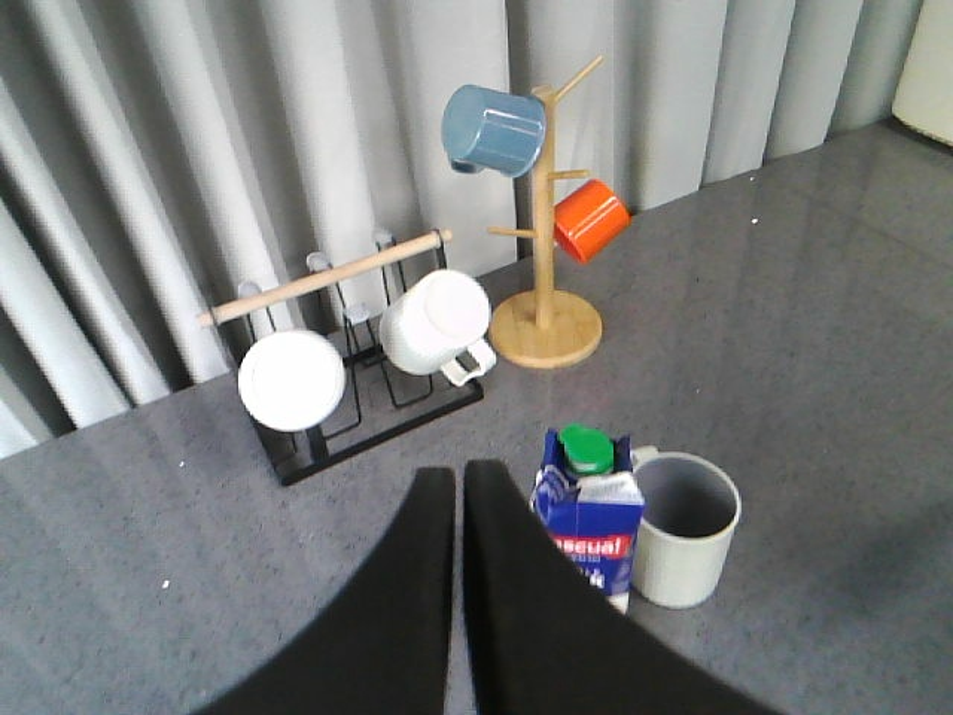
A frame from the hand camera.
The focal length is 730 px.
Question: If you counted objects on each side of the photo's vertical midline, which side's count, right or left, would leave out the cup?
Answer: left

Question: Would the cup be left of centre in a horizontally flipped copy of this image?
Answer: yes

